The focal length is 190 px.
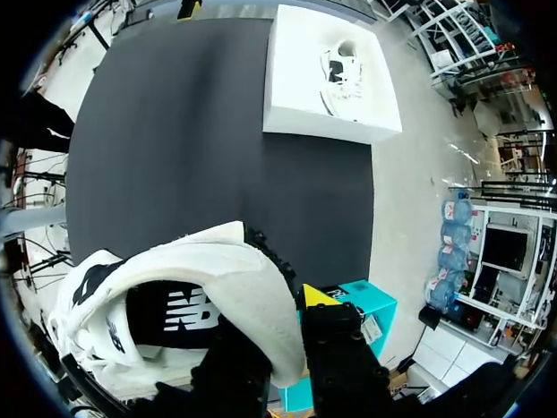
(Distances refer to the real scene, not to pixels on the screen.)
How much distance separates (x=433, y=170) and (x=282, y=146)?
2.062 metres

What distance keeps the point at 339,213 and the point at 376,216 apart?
111.3 centimetres

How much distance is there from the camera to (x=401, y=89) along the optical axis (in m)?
1.435

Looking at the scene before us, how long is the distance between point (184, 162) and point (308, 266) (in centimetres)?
39.7

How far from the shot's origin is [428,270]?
1603 millimetres

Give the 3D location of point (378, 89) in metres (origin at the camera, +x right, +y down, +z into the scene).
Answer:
(0.255, -0.322, 0.371)

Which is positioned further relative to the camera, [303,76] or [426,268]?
[426,268]

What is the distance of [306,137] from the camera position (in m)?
0.443

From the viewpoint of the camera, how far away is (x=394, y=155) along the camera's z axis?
1405 mm

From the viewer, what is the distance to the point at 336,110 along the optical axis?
417 millimetres

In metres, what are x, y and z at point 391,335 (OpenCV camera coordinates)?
(1.326, 1.501, 1.559)

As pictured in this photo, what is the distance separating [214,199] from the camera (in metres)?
0.409

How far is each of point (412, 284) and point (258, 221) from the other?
202.7 cm

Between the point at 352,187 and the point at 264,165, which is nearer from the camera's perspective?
the point at 264,165

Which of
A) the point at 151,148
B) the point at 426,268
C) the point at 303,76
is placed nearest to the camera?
the point at 151,148

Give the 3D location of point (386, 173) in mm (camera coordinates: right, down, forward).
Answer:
(908, -314, 1390)

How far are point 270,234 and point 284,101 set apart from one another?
1.106ft

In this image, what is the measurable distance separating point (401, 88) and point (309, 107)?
195.2 centimetres

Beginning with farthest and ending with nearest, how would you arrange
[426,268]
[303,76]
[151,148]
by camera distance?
[426,268] > [303,76] > [151,148]

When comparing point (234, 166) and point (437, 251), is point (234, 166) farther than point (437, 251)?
No

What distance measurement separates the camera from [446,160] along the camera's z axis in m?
1.608

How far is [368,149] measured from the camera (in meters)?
0.481

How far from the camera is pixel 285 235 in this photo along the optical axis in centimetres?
44.5
